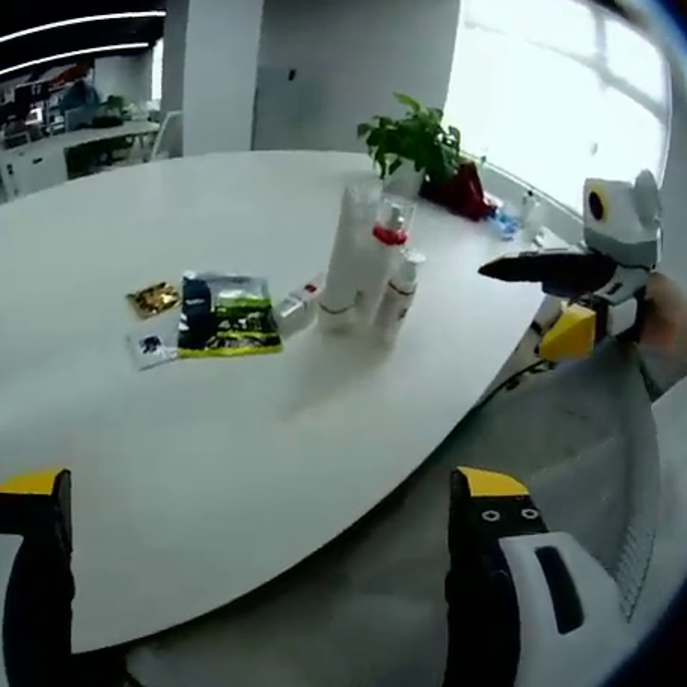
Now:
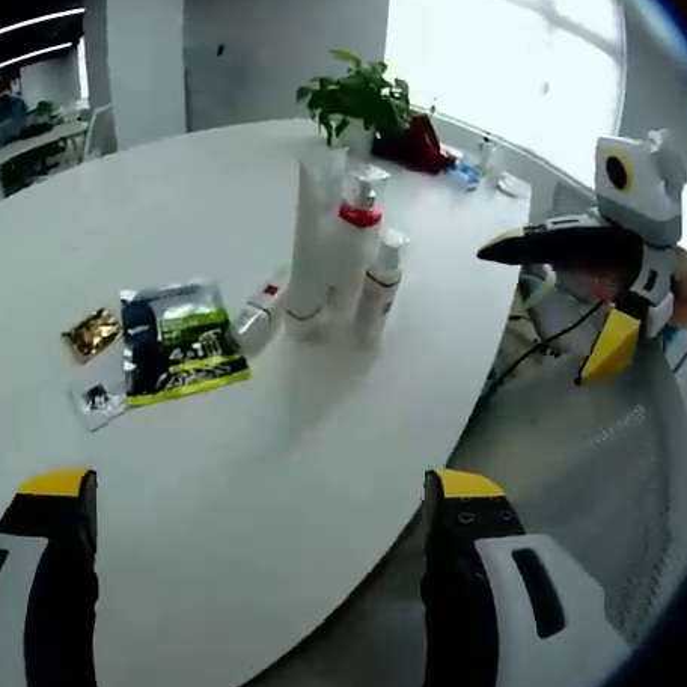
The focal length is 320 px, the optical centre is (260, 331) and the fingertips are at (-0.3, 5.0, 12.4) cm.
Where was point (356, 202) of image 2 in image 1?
[387, 224]
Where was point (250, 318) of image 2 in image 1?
[291, 306]
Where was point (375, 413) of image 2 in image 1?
[382, 396]
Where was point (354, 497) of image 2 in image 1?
[353, 459]
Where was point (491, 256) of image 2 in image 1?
[490, 273]
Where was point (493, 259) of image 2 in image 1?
[491, 276]
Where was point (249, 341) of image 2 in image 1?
[287, 324]
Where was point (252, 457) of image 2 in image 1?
[274, 411]
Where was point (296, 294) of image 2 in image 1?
[329, 292]
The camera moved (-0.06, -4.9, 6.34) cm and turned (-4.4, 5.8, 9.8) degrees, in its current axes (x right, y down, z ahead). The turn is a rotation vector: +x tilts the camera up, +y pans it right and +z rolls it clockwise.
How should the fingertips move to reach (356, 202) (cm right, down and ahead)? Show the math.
Match in image 1: (387, 224)
Lens distortion: too large to triangulate
Depth ~ 25.9 cm
Right of the camera ~ 8.5 cm
Down from the camera ~ -11.5 cm
From the fingertips = (right, down, depth) - fingertips = (8.5, -11.5, 25.9) - (-0.3, 5.0, 12.4) = (8.8, -16.5, 13.5) cm
Is that point where the fingertips would close? no
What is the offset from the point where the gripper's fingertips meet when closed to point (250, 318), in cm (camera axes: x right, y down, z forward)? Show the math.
Match in image 1: (291, 306)
Lens distortion: small
Without the rotation = (291, 306) rotated by (4.4, -5.8, -9.8) degrees = (252, 279)
Shift in y = 279 - 318 = -39 px
Pixels from centre = 279 - 331 = -52 px
Depth = (focal length * move down - pixels from centre * move ahead) / shift = (320 * (-4.9) - (-52) * 6.34) / (-39) = (-1568 - (-329.68)) / (-39) = -1238.32 / (-39) = 31.8 cm
Right of the camera = (x - centre x) * depth / focal length = (250 - 260) * 31.8 / 320 = -1.0 cm
Down from the camera = (y - centre y) * depth / focal length = (318 - 331) * 31.8 / 320 = -1.3 cm
From the fingertips = (right, down, depth) - fingertips = (-1.0, -1.3, 31.8) - (-0.3, 5.0, 12.4) = (-0.7, -6.3, 19.4) cm
Is that point where the fingertips would close? no
